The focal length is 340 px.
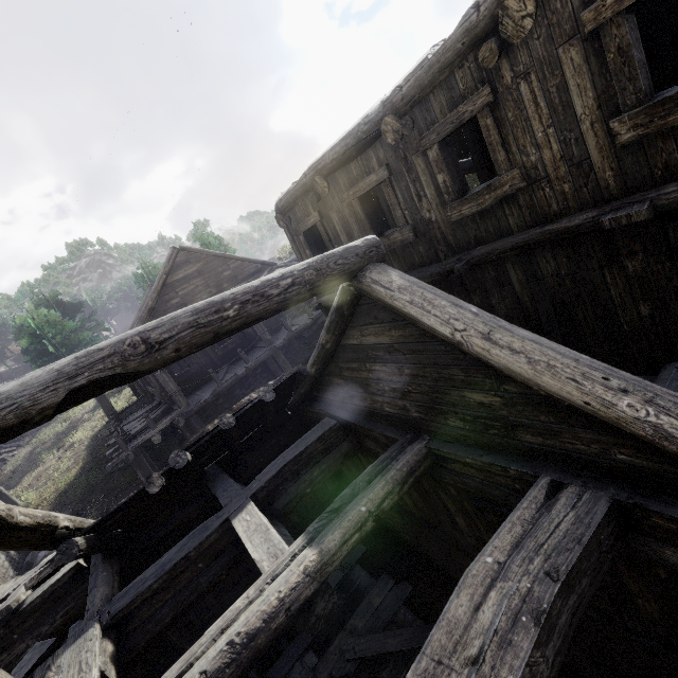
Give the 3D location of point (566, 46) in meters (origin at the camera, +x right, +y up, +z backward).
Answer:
(2.53, 3.26, -3.77)

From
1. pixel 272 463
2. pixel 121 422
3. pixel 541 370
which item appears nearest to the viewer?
pixel 541 370

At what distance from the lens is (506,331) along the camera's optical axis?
3.20 meters

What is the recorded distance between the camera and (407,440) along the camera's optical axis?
4.98m

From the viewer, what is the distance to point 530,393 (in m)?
3.24

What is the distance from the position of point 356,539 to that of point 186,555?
107 inches

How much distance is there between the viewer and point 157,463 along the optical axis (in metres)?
16.4

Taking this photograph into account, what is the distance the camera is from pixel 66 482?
18.8 m

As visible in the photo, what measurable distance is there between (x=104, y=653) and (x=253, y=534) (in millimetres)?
2068

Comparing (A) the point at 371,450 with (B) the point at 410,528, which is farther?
(B) the point at 410,528

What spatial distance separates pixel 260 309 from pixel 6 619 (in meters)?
7.35

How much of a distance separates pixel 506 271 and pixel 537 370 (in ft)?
10.4

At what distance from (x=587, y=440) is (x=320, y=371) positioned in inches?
168

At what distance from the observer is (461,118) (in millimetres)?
4832

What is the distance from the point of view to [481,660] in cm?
229

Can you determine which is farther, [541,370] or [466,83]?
[466,83]

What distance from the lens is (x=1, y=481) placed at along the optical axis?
22609 mm

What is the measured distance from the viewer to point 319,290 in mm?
4059

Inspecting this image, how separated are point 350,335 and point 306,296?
56.6 inches

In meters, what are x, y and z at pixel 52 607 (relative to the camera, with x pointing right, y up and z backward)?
(-5.12, -4.80, -6.06)

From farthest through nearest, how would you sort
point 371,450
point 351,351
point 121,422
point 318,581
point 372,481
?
point 121,422, point 371,450, point 351,351, point 372,481, point 318,581

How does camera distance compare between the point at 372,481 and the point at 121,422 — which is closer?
the point at 372,481

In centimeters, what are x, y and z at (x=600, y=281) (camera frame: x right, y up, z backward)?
(364, 80, -473)
